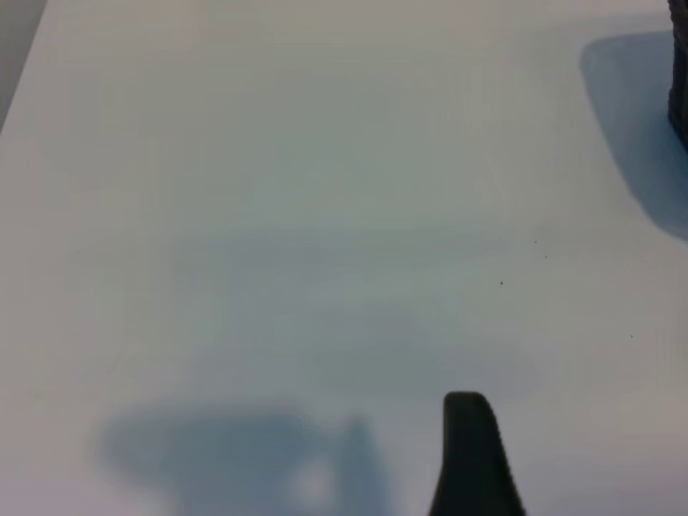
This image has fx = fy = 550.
Between pixel (x=213, y=312) and pixel (x=159, y=464), the one closer to the camera is pixel (x=159, y=464).
Relative to the camera, pixel (x=597, y=435) sits at a depth of 0.31 metres.
Between pixel (x=190, y=376) and pixel (x=159, y=464), the distance is 0.05 metres.
Pixel (x=190, y=376) appears at a camera distance of 0.34 metres.
